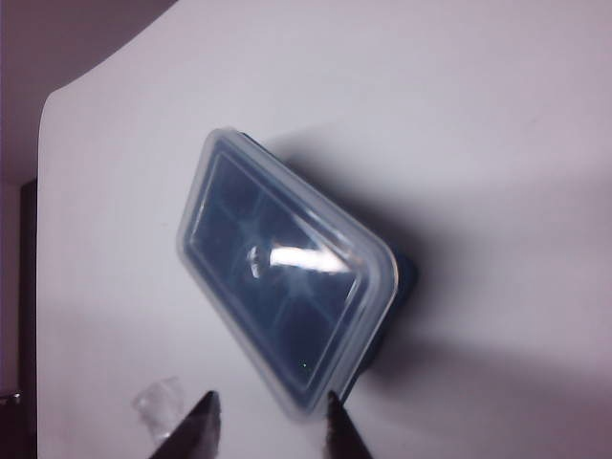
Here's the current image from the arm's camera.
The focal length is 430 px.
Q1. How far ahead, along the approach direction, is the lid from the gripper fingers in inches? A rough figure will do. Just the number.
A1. 3

